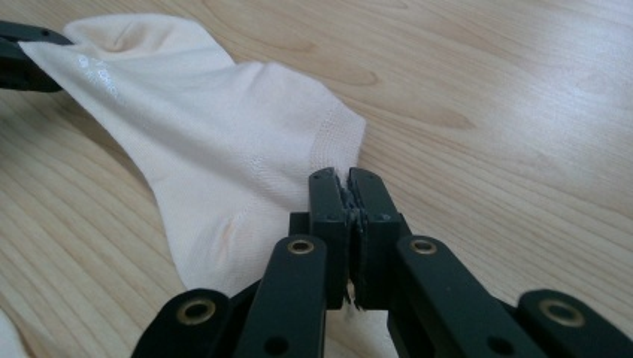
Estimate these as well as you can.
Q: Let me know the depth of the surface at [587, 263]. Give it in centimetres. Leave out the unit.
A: 11.7
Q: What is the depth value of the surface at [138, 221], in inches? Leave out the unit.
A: 5.2
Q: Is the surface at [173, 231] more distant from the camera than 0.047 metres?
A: Yes
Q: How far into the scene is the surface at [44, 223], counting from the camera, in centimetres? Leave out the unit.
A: 13.2
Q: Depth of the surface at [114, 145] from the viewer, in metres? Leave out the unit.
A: 0.151
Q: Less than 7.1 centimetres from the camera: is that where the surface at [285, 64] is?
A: No
